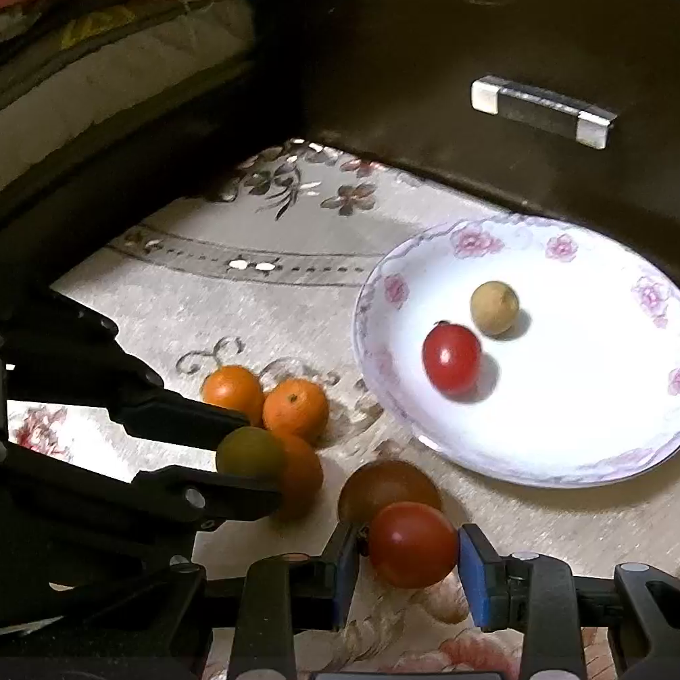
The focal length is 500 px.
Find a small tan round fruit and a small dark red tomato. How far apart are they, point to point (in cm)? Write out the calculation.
Small tan round fruit: pixel (496, 305), depth ≈ 24.7 cm
Small dark red tomato: pixel (409, 543), depth ≈ 13.3 cm
Gap across the image ≈ 10.0 cm
Depth gap = 24.7 - 13.3 = 11.4 cm
Total distance = √(gap across the image² + depth gap²) = √(10.0² + 11.4²) = 15.2 cm
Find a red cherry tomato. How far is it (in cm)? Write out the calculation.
Position in the image: (451, 348)
Opposite edges: (451, 324), (451, 394)
Size in the image = 394 - 324 = 70 px
True size ≈ 3.3 cm
Depth = focal length · true size / size in the image = 500 · 3.3 / 70 = 23.6 cm
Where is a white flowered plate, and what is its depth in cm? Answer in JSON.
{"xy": [594, 387], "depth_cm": 24.1}
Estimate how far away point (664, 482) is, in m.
0.217
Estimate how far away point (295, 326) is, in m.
0.276
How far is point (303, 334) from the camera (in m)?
0.272
